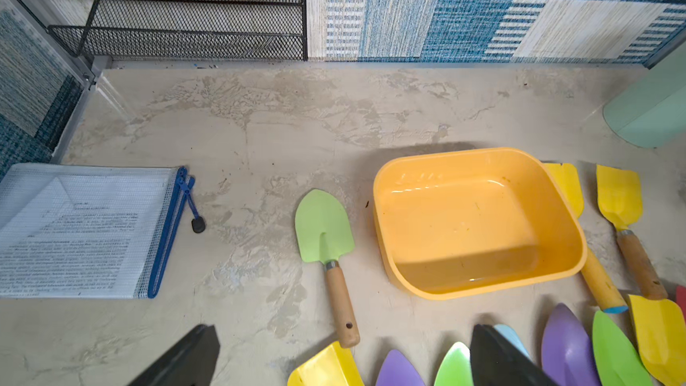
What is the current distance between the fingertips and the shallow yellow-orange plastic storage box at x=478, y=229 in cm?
33.7
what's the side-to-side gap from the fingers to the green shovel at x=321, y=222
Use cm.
3.0 to the left
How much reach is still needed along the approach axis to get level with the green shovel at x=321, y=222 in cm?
23.7
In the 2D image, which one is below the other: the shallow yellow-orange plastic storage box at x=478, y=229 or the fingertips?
the fingertips
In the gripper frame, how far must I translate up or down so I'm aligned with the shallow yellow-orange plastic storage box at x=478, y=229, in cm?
13.1 down
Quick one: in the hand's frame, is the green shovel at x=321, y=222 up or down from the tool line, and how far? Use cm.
11.4 down
